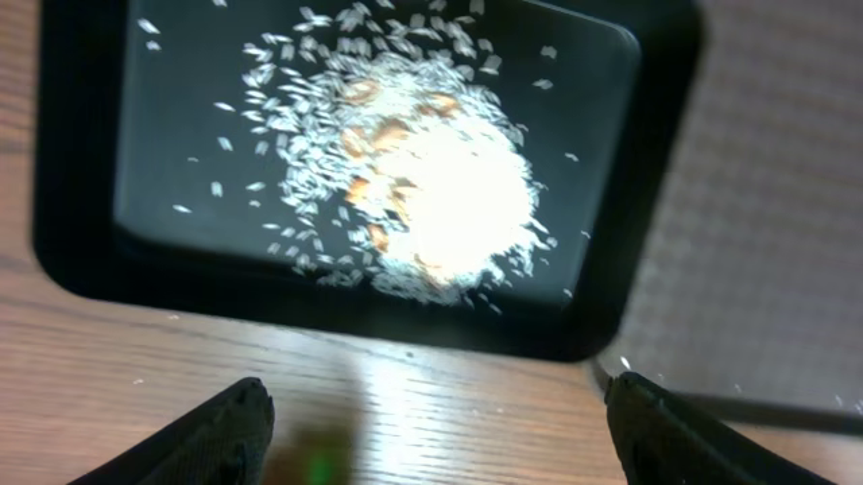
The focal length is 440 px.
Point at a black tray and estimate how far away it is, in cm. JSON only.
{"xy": [81, 162], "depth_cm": 19.2}
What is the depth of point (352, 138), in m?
0.220
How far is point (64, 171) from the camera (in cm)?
18.3
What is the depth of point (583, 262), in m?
0.256
